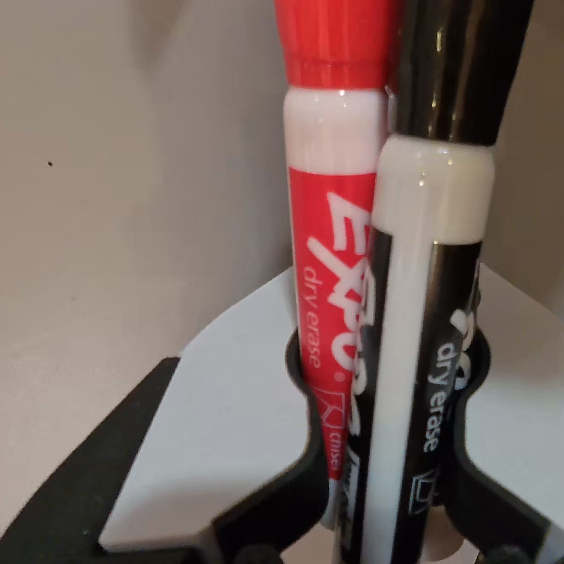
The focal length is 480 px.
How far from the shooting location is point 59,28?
12.2 cm

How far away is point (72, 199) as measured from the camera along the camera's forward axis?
137 millimetres

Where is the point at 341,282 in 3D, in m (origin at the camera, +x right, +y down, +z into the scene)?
(0.011, 0.000, 0.082)

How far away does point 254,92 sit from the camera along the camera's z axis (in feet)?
0.421

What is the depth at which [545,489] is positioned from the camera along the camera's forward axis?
0.198 ft

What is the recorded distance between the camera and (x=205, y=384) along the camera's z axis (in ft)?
0.300

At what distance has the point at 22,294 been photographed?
146 mm

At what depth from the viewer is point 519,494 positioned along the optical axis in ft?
0.199

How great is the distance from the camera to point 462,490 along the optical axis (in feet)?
0.218

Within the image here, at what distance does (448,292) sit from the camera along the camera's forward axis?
6.7 centimetres

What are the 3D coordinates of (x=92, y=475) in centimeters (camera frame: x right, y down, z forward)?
(-2.6, 2.9, 7.8)
